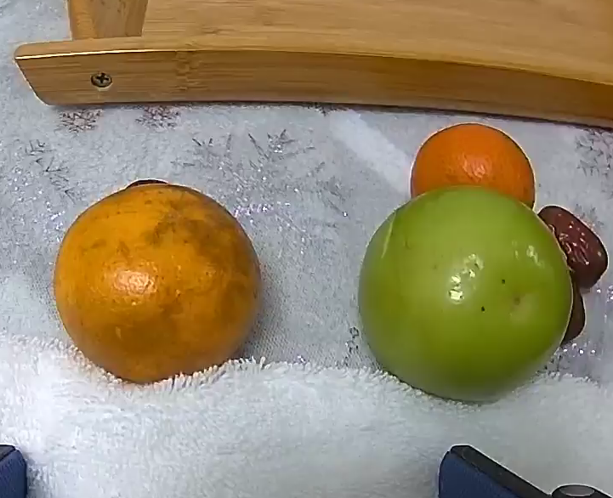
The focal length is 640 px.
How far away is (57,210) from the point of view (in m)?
0.200

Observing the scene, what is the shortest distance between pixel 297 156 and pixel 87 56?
0.085 m

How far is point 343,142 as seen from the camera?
239 mm

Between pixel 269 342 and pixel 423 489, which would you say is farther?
pixel 269 342

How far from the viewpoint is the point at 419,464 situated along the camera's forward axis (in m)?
0.154

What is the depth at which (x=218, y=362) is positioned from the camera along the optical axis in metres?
0.155

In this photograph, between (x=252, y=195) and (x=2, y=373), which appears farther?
(x=252, y=195)

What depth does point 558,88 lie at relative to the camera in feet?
0.820

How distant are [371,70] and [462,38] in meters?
0.085

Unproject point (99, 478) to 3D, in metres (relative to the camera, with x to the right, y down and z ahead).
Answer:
(-0.047, 0.053, 0.134)

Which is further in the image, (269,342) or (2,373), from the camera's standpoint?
(269,342)

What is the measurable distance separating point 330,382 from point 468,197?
0.197 ft

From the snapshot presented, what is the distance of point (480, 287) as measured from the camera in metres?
0.148

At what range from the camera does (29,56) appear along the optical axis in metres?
0.211

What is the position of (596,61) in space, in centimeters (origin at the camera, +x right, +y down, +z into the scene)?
(15.6, -10.1, 30.4)

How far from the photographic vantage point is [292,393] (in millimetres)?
158

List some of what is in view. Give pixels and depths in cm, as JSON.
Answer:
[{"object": "green apple", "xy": [466, 293], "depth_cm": 14.8}]

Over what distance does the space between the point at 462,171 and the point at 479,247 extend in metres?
0.049
